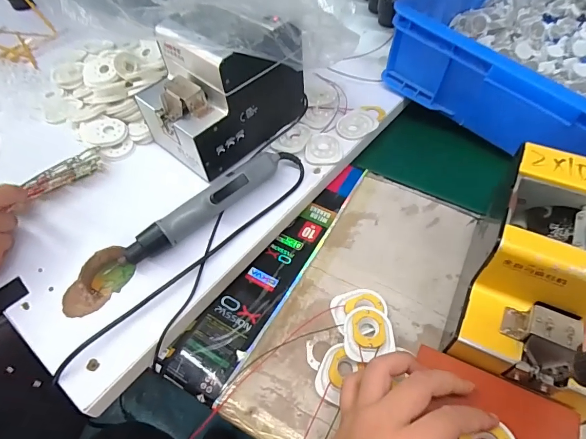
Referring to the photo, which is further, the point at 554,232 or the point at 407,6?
the point at 407,6

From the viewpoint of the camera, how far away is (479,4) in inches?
26.19

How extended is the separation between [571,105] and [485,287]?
0.793ft

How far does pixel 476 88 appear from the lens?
48.5 centimetres

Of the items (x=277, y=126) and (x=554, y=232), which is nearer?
(x=554, y=232)

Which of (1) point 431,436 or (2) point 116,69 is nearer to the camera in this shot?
(1) point 431,436

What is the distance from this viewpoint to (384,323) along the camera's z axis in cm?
38.6

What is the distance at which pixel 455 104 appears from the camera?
0.529 meters

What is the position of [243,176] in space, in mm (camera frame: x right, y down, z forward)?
(-57, -50, 442)

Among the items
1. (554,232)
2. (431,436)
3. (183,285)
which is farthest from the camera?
(183,285)

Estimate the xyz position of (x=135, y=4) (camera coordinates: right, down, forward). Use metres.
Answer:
(-0.202, -0.276, 0.492)

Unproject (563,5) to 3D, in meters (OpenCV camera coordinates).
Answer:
(0.488, -0.386, 0.672)

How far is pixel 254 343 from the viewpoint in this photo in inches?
15.64

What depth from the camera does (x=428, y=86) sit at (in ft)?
1.766

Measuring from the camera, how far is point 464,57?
18.41 inches

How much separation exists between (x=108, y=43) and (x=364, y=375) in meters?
0.703

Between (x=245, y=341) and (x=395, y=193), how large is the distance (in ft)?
0.866

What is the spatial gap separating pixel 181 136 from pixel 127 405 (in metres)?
0.897

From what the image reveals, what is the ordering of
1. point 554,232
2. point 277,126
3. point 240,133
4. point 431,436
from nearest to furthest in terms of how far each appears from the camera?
point 431,436 < point 554,232 < point 240,133 < point 277,126

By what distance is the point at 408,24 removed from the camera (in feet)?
1.627

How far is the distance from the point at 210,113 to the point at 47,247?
0.826 ft

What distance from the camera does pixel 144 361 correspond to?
379mm

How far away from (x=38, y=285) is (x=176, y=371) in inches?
7.38
